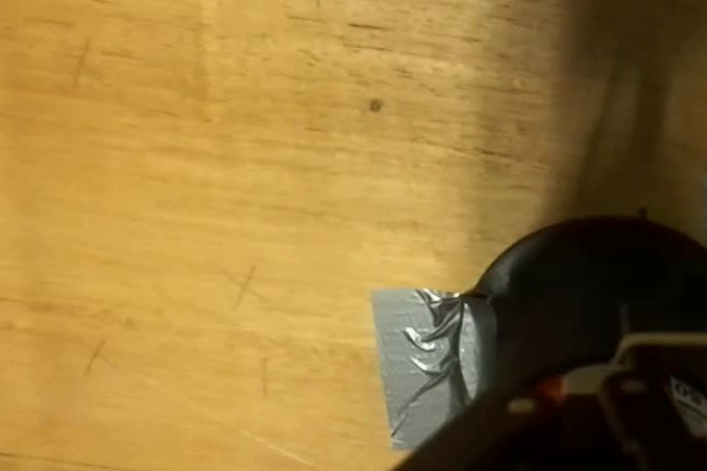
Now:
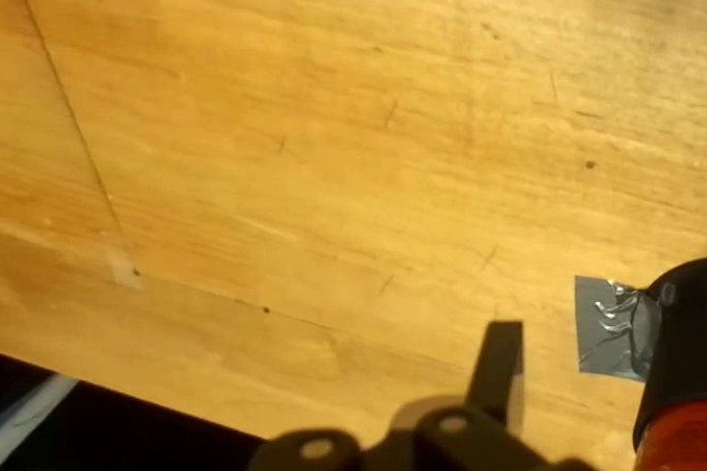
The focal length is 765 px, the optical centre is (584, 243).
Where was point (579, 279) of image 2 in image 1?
[378, 295]
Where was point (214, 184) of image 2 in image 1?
out of view
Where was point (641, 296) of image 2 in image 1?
[466, 303]
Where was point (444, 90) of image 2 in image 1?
[159, 12]
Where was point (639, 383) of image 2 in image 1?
hidden
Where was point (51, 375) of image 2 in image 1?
out of view
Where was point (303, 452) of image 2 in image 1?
on the gripper
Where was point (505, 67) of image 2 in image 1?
out of view
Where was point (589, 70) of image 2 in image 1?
out of view
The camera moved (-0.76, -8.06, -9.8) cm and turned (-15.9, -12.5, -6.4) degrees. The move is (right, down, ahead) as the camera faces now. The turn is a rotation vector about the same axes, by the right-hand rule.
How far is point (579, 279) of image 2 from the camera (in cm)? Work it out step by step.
In image 1: (378, 295)
Lens distortion: small
Corrected for the turn = (378, 295) rotated by (15.9, 12.5, 6.4) degrees = (555, 68)
Shift in y = 68 − 279 = -211 px
Pixels from centre = 68 − 243 = -175 px
Depth = (focal length × move down − pixels from centre × move ahead) / shift = (765 × (-8.06) − (-175) × (-9.8)) / (-211) = (-6165.9 − 1715) / (-211) = -7880.9 / (-211) = 37.4 cm
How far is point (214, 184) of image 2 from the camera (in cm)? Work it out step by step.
In image 1: out of view, so can't triangulate
Depth ≈ 39.7 cm
